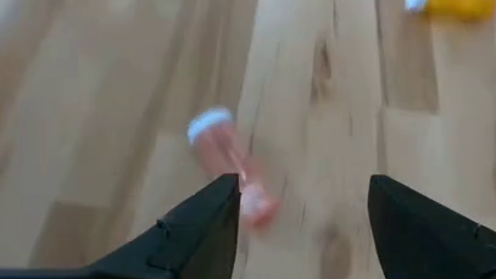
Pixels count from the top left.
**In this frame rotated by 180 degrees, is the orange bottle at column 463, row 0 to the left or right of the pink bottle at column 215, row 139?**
left

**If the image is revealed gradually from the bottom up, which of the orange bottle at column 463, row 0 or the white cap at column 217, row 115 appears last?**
the orange bottle

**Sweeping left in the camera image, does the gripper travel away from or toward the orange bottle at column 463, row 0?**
away from

